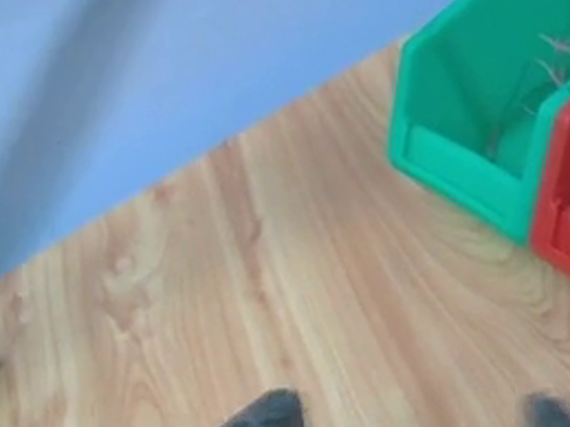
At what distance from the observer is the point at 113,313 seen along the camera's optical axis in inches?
23.88

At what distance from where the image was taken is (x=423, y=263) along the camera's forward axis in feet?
1.637

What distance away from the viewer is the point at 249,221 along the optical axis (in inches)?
23.67

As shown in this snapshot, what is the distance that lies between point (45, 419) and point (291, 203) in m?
0.191

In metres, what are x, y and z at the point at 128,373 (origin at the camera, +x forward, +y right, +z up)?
(0.560, -0.087, -0.093)

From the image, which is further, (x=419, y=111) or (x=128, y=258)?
(x=128, y=258)

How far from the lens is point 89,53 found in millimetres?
673

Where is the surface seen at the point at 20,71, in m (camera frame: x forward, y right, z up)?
(0.672, -0.169, 0.091)

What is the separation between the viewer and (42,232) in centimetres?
74.0

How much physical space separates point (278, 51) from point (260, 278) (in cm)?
20.4

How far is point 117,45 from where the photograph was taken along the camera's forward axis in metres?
0.673

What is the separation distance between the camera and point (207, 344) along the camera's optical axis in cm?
54.2

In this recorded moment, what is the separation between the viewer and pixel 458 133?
20.73 inches

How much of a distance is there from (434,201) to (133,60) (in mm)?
257

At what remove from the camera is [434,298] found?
0.478m

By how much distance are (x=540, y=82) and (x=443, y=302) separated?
0.502 feet

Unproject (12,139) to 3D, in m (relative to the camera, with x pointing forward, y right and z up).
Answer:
(0.697, -0.182, 0.048)

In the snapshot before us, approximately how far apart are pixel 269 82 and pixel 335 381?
0.296 meters

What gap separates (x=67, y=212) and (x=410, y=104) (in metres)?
0.325
